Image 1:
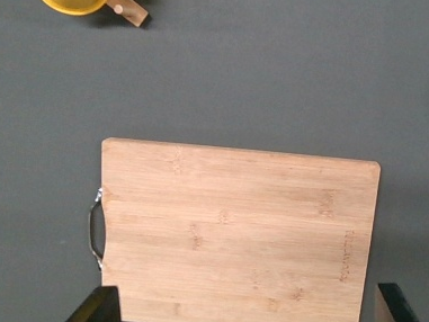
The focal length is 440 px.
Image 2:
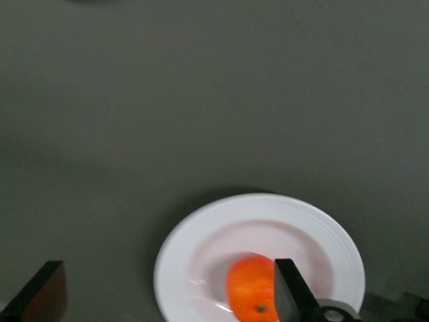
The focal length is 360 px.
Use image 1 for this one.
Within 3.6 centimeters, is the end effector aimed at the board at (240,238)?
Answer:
no
